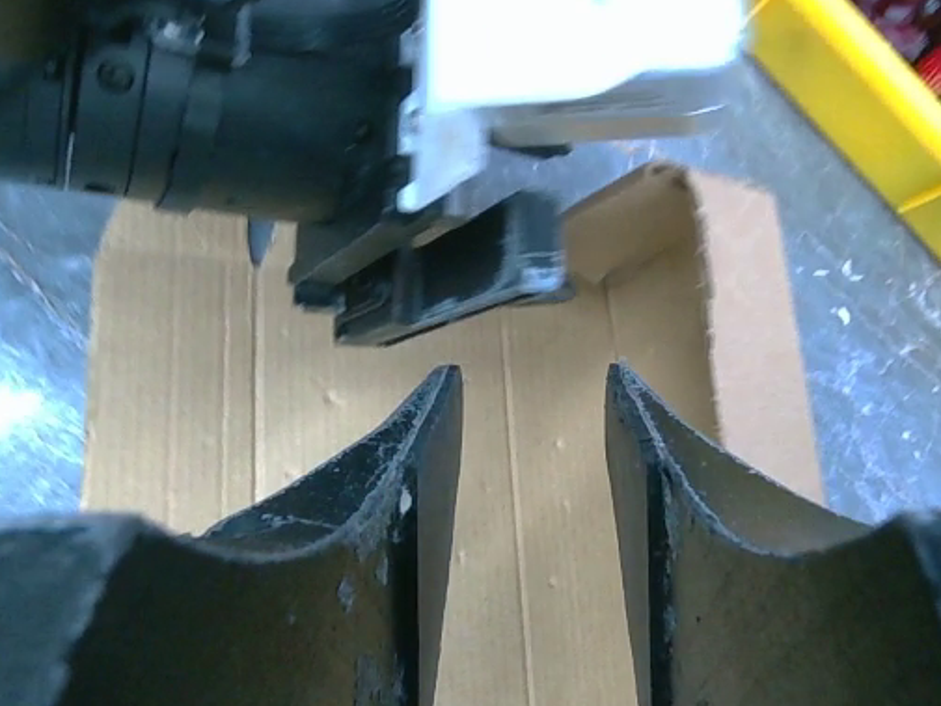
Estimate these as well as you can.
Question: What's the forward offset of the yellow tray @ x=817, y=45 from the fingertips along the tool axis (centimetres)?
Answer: Around 21.7 cm to go.

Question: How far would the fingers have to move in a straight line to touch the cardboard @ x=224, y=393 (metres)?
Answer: Distance is 0.145 m.

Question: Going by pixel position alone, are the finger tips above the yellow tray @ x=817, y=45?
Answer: No.

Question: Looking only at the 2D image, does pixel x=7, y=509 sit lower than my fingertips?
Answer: Yes.

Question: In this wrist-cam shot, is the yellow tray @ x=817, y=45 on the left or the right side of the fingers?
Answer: My answer: right.

